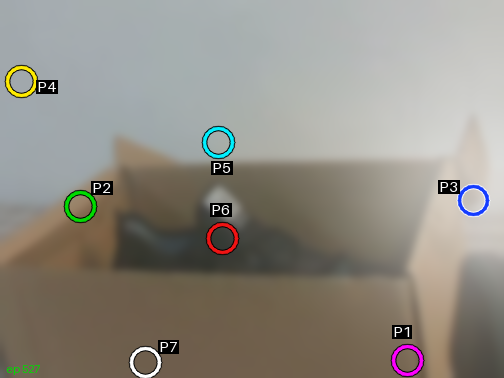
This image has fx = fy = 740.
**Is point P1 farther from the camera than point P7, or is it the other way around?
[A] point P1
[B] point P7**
B

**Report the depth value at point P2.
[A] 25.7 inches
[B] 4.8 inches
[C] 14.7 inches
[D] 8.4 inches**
A

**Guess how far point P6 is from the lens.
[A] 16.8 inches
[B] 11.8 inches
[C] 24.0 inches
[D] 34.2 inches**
C

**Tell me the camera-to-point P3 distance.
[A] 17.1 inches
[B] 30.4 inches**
B

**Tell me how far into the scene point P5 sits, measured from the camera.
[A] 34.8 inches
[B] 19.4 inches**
A

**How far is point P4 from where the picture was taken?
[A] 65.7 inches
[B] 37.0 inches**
B

